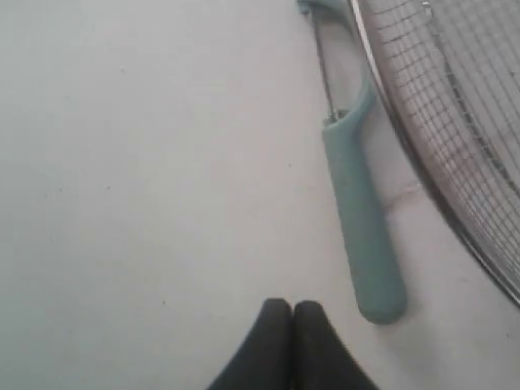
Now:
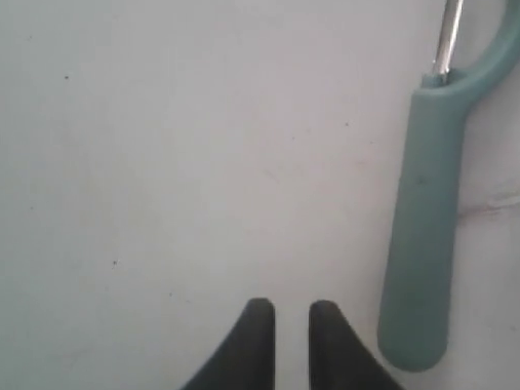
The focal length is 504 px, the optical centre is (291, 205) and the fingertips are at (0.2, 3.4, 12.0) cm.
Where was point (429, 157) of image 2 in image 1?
[341, 168]
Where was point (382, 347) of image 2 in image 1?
[363, 312]
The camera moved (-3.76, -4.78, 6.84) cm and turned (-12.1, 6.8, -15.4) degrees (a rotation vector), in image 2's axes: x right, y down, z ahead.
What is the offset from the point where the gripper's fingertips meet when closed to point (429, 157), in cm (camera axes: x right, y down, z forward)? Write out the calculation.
Match in image 1: (341, 168)
Lens distortion: small
Without the rotation = (341, 168) rotated by (12.1, -6.8, 15.4) degrees = (305, 67)
Disparity in x = 305 - 429 = -124 px
Pixels from centre = 305 - 291 = 14 px
Depth = (focal length × move right - pixels from centre × move ahead) / disparity = (504 × (-3.76) - 14 × 6.84) / (-124) = (-1895.04 - 95.76) / (-124) = -1990.8 / (-124) = 16.1 cm
Right of the camera = (x - centre x) × depth / focal length = (429 - 291) × 16.1 / 504 = 4.4 cm
Down from the camera = (y - centre y) × depth / focal length = (157 - 205) × 16.1 / 504 = -1.5 cm
Offset = (right, down, depth) - fingertips = (4.4, -1.5, 16.1) - (0.2, 3.4, 12.0) = (4.2, -4.9, 4.1) cm
Would closing now pinch that exact spot? no
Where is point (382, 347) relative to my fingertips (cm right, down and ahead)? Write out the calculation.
Match in image 1: (363, 312)
Lens distortion: small
Without the rotation = (363, 312) rotated by (12.1, -6.8, 15.4) degrees = (286, 212)
Disparity in y = 212 - 347 = -135 px
Pixels from centre = 212 - 205 = 7 px
Depth = (focal length × move down - pixels from centre × move ahead) / disparity = (504 × (-4.78) - 7 × 6.84) / (-135) = (-2409.12 - 47.88) / (-135) = -2457 / (-135) = 18.2 cm
Right of the camera = (x - centre x) × depth / focal length = (382 - 291) × 18.2 / 504 = 3.3 cm
Down from the camera = (y - centre y) × depth / focal length = (347 - 205) × 18.2 / 504 = 5.1 cm
Offset = (right, down, depth) - fingertips = (3.3, 5.1, 18.2) - (0.2, 3.4, 12.0) = (3.1, 1.7, 6.2) cm
Would closing now pinch that exact spot? no
